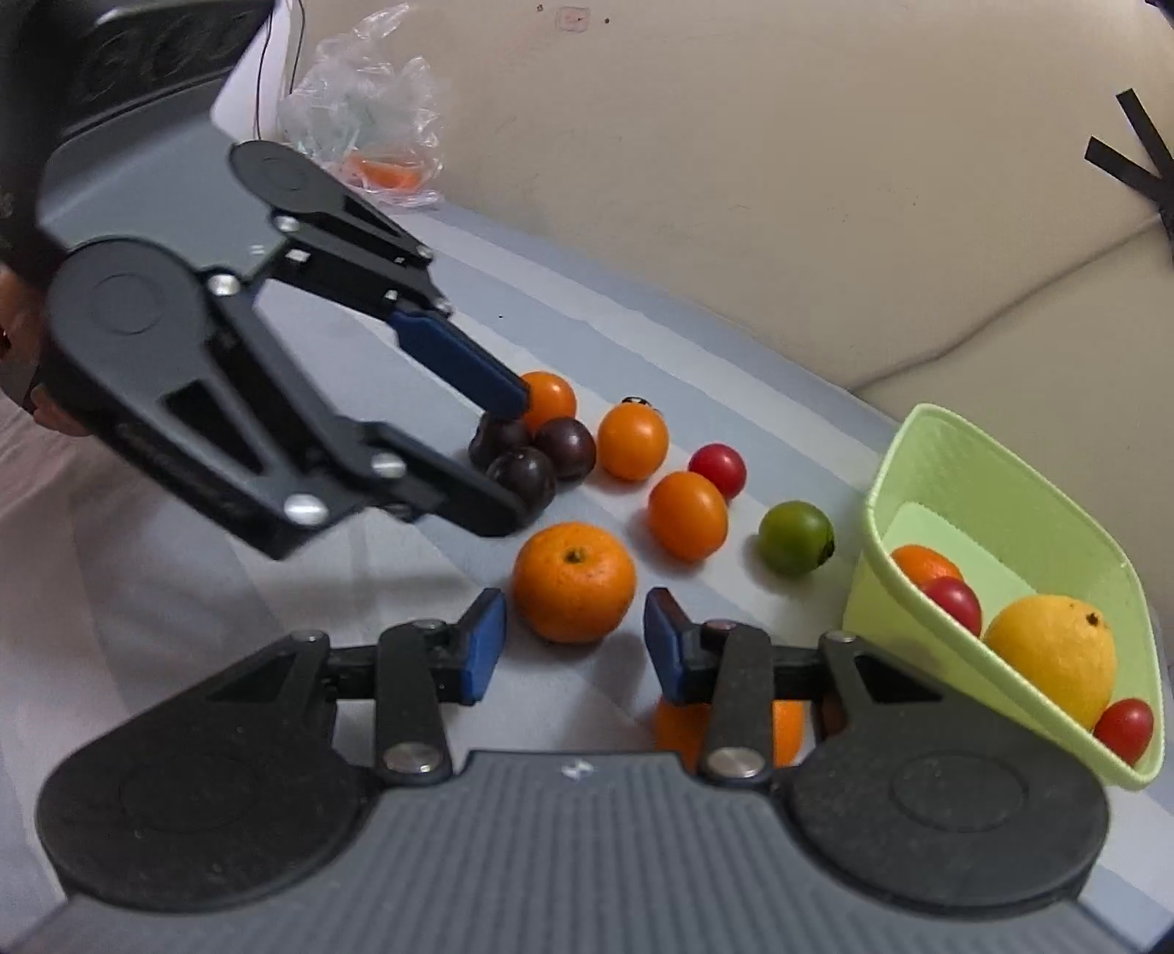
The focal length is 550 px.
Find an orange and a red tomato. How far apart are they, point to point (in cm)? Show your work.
Orange: pixel (572, 571), depth ~ 14.0 cm
Red tomato: pixel (715, 461), depth ~ 22.5 cm
Difference across the image ~ 6.7 cm
Depth difference = 22.5 - 14.0 = 8.5 cm
Straight-line distance = sqrt(difference across the image**2 + depth difference**2) = sqrt(6.7**2 + 8.5**2) = 10.8 cm
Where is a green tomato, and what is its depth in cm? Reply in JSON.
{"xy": [797, 538], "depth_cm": 19.6}
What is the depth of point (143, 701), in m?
0.12
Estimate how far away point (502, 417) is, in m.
0.20
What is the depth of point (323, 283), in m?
0.16
